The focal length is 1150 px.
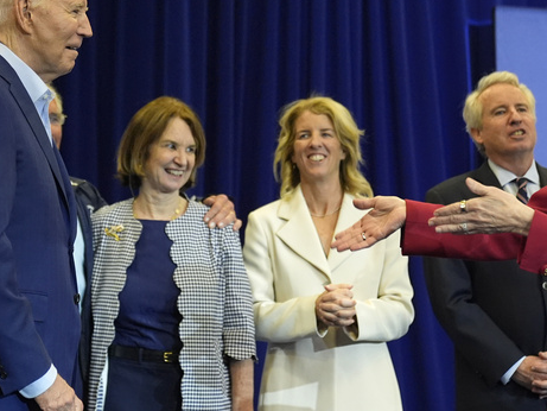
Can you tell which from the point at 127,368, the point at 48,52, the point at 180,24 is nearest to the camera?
the point at 48,52

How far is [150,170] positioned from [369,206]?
1209 millimetres

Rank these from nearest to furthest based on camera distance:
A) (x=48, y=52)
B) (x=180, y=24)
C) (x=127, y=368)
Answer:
(x=48, y=52), (x=127, y=368), (x=180, y=24)

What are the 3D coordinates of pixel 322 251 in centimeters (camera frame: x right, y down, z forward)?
(14, 13, 342)

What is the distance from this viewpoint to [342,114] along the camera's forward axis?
3569 millimetres

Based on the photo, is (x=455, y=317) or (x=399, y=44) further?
(x=399, y=44)

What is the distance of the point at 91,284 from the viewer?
3099 millimetres

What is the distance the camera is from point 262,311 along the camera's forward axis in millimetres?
3317

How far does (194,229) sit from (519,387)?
3.34ft

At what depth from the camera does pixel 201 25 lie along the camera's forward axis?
5.20 m

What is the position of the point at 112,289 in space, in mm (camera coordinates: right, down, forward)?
(-428, 222, 3062)

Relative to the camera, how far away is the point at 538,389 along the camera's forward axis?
3.25m

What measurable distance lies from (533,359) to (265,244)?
840 millimetres

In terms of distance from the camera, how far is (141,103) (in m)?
5.26

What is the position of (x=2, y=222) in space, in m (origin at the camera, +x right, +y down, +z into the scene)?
(-0.47, 0.03, 1.99)

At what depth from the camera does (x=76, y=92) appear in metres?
5.29

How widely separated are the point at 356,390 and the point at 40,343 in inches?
57.5

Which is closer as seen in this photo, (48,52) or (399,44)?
(48,52)

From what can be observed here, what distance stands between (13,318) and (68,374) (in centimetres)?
26

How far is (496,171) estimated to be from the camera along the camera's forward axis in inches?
144

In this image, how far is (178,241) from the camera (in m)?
3.18

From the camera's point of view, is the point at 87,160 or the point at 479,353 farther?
the point at 87,160

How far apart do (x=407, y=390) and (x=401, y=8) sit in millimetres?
1818
